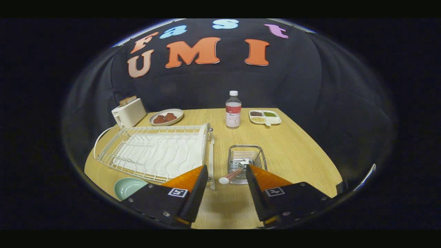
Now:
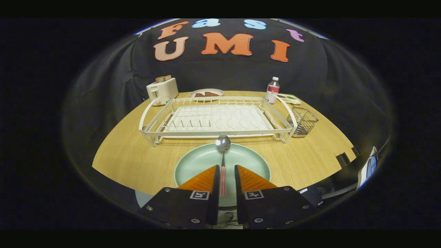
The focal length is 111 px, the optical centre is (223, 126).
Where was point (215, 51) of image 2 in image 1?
[179, 63]
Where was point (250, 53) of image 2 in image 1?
[217, 60]
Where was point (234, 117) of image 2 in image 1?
[172, 148]
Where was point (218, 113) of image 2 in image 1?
[160, 141]
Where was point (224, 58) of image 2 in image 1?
[189, 70]
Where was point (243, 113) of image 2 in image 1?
[184, 143]
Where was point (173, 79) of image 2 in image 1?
[138, 100]
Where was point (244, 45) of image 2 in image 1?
[210, 52]
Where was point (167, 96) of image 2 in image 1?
[128, 121]
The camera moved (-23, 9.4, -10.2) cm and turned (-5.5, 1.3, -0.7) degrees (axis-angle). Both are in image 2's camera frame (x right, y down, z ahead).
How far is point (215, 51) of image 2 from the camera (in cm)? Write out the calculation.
Same point in image 1: (179, 63)
Lens distortion: too large to triangulate
Depth by eye ≈ 60.3 cm
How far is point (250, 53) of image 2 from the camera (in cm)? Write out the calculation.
Same point in image 1: (217, 60)
Lens distortion: too large to triangulate
Depth by eye ≈ 61.3 cm
